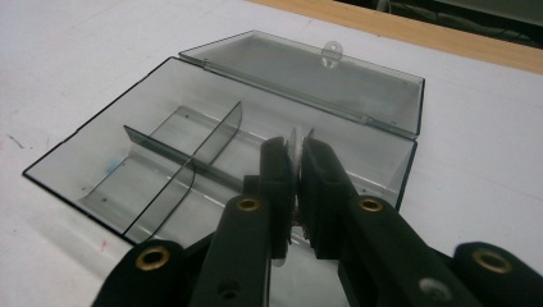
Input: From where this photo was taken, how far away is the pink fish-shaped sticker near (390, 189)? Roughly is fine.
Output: The camera can't see the pink fish-shaped sticker from here.
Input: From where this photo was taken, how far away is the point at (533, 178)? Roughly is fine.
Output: That's 20 cm.
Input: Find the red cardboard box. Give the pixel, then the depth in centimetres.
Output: This image doesn't seem to have a red cardboard box in it.
